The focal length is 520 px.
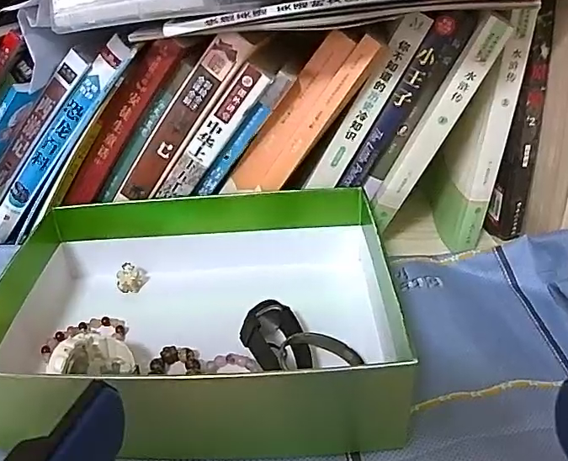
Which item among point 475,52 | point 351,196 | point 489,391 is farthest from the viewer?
point 351,196

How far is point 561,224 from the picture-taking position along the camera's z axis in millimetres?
369

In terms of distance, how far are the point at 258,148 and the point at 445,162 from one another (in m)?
0.17

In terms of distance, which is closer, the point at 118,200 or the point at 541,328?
the point at 541,328

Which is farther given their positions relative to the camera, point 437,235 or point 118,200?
point 437,235

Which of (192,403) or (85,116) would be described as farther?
(85,116)

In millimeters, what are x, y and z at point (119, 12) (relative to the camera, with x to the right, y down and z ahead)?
(-116, -149, 322)

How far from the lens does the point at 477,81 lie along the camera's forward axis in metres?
0.35

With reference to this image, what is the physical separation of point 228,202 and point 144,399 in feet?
0.66

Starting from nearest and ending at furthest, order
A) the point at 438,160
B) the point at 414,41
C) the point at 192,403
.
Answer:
the point at 192,403
the point at 414,41
the point at 438,160

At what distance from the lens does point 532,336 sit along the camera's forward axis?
0.35 m

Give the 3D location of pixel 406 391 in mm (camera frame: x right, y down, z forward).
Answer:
(62, 84, 253)

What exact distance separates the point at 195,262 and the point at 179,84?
15.2 cm

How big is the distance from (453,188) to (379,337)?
0.17m

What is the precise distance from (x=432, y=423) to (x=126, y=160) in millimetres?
317

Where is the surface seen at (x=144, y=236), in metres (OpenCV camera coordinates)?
(-0.121, 0.005, 0.437)

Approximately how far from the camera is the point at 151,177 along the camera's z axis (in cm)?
42.7

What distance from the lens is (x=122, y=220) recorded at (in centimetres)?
42.7

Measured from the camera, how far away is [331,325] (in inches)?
15.10

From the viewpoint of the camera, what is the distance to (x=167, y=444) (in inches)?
10.77

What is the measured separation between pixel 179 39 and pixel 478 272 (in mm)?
309

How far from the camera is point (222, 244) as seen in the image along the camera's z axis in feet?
1.44

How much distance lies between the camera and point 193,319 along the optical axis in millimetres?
400
